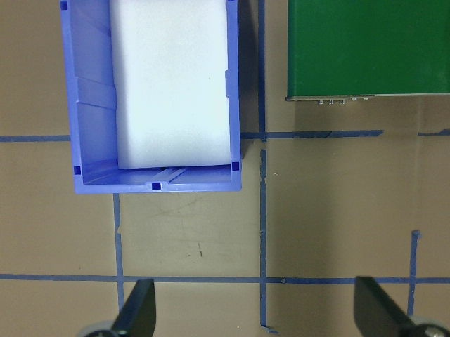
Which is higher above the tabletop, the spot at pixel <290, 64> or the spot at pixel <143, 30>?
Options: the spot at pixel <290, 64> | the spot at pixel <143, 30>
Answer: the spot at pixel <290, 64>
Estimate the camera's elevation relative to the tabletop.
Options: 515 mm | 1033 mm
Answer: 515 mm
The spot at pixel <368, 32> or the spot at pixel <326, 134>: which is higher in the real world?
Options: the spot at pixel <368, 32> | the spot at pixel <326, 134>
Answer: the spot at pixel <368, 32>
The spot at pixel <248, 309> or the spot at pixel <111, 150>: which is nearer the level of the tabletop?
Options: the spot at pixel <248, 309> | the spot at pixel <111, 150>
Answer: the spot at pixel <248, 309>
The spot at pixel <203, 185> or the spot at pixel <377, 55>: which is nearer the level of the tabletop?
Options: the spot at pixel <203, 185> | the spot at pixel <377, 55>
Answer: the spot at pixel <377, 55>
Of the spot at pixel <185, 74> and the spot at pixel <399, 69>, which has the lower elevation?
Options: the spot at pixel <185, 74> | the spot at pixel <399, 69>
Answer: the spot at pixel <185, 74>
